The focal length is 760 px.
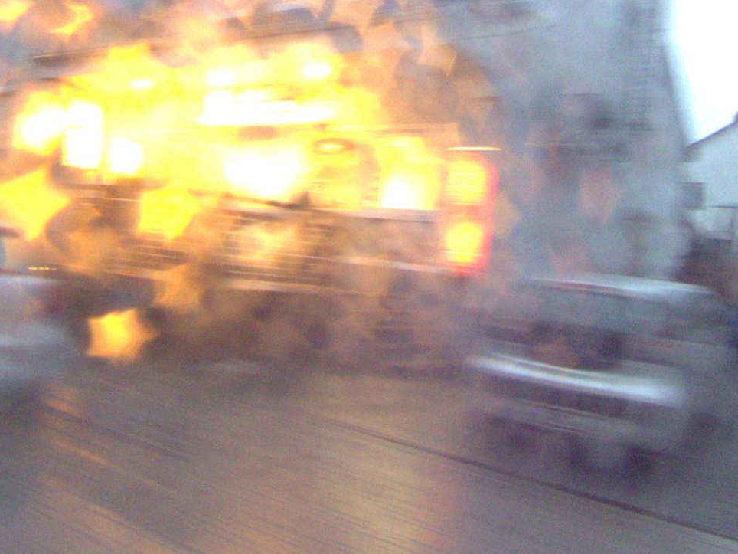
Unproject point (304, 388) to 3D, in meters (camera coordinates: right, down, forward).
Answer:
(-0.65, 1.11, 7.99)

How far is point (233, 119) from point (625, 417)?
9.02 metres

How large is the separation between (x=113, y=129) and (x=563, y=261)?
8.93 m

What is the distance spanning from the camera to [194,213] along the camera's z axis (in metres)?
8.27

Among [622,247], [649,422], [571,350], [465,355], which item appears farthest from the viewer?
[622,247]

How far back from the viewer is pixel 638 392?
529 cm

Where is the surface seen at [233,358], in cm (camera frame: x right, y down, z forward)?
(-155, 92, 910)

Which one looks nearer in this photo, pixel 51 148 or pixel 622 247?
pixel 622 247

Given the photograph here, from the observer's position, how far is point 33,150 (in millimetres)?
17110

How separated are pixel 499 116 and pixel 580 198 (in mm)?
2798

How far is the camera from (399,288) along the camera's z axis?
1019cm

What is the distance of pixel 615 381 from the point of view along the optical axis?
5436 millimetres

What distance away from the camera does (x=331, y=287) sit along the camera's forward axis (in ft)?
30.7

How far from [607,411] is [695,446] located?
1703 mm

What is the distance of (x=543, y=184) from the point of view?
10695 mm

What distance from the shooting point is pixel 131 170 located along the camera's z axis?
50.6 ft

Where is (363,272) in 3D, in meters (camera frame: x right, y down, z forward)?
(-0.05, -0.06, 10.84)

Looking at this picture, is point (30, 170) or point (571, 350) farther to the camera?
point (30, 170)

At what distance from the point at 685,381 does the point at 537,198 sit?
549 cm

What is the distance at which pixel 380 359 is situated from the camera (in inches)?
354

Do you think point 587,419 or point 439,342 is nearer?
point 587,419

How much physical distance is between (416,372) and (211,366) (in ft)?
7.56

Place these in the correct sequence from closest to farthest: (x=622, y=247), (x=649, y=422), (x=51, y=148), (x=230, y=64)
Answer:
1. (x=649, y=422)
2. (x=230, y=64)
3. (x=622, y=247)
4. (x=51, y=148)
